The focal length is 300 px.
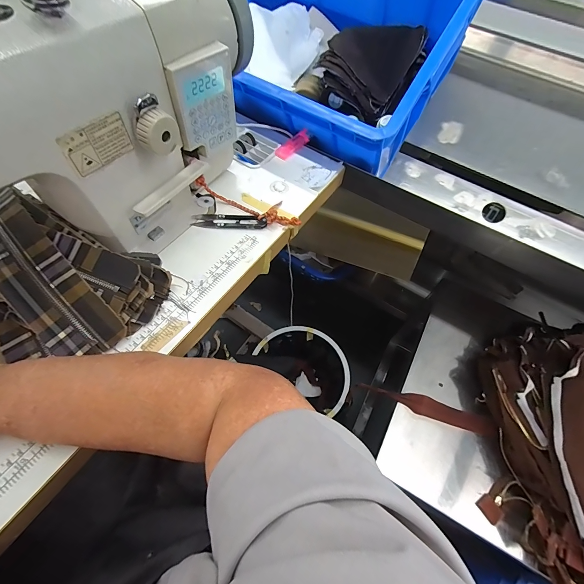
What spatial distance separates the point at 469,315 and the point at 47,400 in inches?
44.03

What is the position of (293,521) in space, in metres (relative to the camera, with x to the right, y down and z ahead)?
(0.001, 0.107, 0.142)

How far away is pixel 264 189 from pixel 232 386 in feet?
1.03

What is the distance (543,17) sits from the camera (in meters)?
0.60

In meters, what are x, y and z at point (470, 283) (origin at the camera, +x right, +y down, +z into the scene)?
(0.594, -0.029, 1.013)

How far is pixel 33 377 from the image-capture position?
25.3 centimetres

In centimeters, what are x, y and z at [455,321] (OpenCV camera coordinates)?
(56.6, 10.3, 105.3)

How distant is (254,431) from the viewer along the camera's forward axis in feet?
0.67

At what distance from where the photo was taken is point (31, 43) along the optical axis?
21.7 cm

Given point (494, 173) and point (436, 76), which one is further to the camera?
point (494, 173)

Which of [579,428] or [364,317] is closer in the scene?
[579,428]

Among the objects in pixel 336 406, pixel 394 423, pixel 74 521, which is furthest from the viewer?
pixel 336 406

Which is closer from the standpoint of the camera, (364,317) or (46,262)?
(46,262)

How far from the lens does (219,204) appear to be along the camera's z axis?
436mm

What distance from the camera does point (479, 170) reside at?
1.868 feet

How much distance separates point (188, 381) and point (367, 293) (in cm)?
88.3

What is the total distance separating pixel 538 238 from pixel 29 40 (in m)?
0.70

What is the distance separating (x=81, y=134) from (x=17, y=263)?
0.512 ft

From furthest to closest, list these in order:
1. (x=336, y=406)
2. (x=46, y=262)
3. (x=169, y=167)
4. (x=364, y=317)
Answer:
1. (x=364, y=317)
2. (x=336, y=406)
3. (x=169, y=167)
4. (x=46, y=262)

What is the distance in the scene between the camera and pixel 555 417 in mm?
463

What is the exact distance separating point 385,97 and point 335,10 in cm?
32.0

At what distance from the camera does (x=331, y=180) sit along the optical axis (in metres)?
0.48

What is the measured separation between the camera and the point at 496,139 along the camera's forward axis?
1.850ft
